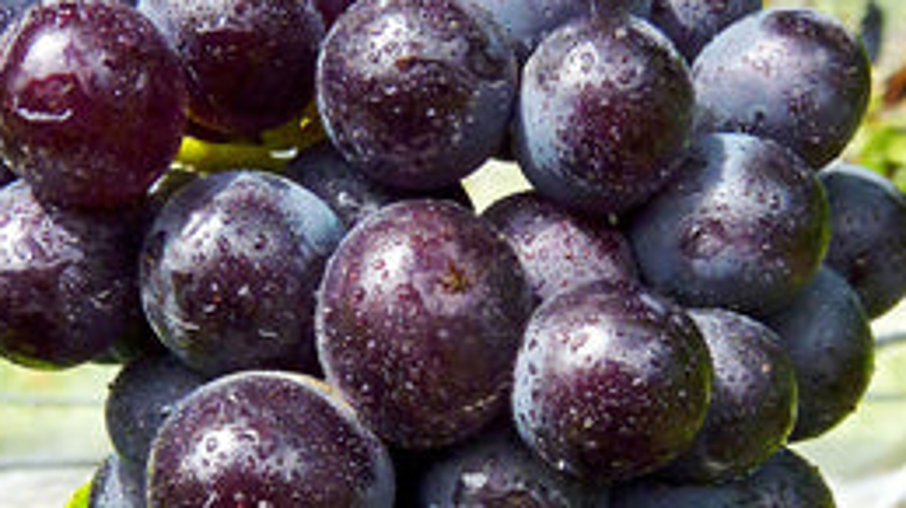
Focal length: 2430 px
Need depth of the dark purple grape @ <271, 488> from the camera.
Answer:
21.1 centimeters
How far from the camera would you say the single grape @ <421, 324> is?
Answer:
21.2 centimeters
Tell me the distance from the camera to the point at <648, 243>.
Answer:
22.9 centimeters
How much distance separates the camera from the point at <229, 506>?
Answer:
21.1 centimeters
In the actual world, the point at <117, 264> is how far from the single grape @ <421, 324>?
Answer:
3.1 centimeters
